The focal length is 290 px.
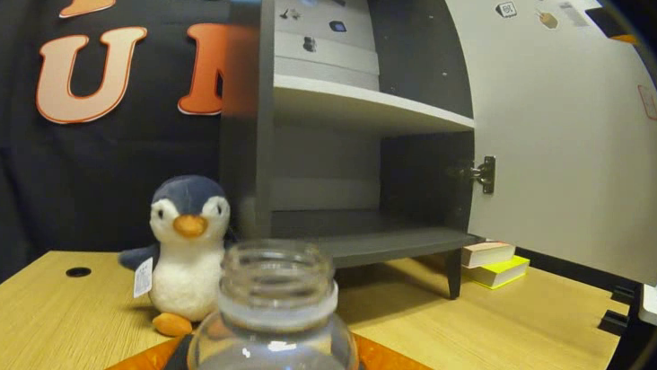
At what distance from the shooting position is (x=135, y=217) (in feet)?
2.20

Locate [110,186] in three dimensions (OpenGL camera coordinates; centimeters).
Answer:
(-58.8, 0.9, -63.4)

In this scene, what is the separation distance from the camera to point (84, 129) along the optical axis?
0.58 meters

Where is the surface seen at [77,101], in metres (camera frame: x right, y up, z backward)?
(-0.688, 0.301, -0.567)

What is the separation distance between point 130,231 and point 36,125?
48.1cm

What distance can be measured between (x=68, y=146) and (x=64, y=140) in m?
0.03

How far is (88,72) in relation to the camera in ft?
1.91

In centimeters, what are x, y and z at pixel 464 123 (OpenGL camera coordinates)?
(23.6, 12.0, -44.6)

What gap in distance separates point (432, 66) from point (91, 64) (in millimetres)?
914

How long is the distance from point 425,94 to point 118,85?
0.80 metres

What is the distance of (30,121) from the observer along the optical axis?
474 millimetres

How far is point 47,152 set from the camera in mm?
516

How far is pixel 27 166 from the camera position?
0.47m

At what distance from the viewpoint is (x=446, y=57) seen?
0.48m

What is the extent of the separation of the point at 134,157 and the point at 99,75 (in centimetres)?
32.9

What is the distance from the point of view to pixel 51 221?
52.1 centimetres

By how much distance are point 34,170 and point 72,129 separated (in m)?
0.18

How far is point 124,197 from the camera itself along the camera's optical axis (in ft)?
2.15
